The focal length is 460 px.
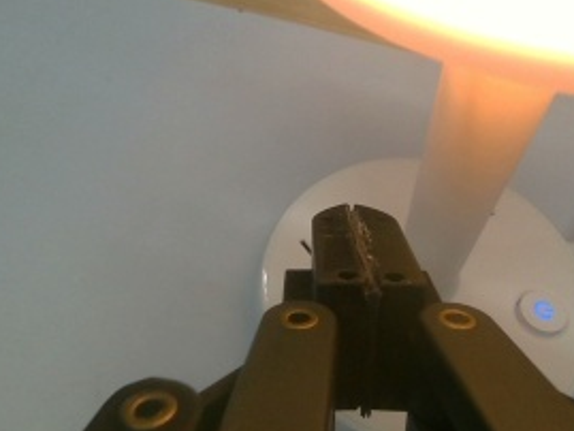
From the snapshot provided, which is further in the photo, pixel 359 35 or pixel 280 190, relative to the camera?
pixel 359 35

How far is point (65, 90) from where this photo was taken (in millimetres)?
273

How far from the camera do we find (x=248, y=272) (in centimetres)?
19.9

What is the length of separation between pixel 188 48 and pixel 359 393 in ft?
0.867

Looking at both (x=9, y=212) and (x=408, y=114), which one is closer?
(x=9, y=212)

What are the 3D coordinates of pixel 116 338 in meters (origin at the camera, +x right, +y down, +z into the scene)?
(-0.067, 0.049, 0.184)

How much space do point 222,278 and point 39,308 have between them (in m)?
0.076

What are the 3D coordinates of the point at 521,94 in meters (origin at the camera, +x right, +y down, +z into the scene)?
(0.043, -0.022, 0.083)

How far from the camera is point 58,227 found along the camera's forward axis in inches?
8.51

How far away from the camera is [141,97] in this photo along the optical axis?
268 mm

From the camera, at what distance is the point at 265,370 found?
62mm

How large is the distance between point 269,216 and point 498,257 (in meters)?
0.100

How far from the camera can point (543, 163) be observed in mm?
230

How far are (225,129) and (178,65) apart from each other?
0.213 feet

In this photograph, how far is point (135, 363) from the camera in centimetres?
17.8

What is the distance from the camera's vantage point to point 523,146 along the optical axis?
0.097m

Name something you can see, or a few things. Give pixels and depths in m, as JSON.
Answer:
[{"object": "blue light", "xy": [543, 310], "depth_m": 0.150}]

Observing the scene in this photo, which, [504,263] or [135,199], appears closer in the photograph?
[504,263]
